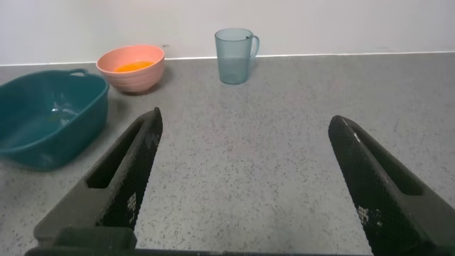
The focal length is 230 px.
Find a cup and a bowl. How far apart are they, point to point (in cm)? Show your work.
Cup: pixel (234, 67), depth ≈ 52.3 cm
Bowl: pixel (135, 81), depth ≈ 48.5 cm
Gap in the image plane ≈ 21.5 cm
Depth gap = 52.3 - 48.5 = 3.8 cm
Total distance = √(gap in the image plane² + depth gap²) = √(21.5² + 3.8²) = 21.8 cm
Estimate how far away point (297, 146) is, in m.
0.398
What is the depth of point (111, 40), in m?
0.643
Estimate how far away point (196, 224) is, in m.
0.298
